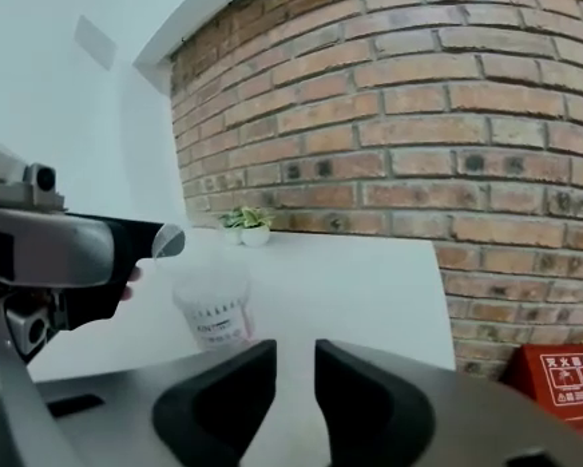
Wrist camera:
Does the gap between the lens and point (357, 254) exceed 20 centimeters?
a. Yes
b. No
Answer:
a
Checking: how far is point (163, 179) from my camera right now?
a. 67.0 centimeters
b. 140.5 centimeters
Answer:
a
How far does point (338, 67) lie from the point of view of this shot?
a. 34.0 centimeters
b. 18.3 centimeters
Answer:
a
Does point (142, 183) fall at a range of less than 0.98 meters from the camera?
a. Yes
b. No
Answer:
a
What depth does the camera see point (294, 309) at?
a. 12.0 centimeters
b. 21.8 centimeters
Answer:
b
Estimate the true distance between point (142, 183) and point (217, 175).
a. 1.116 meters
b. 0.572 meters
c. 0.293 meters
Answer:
c
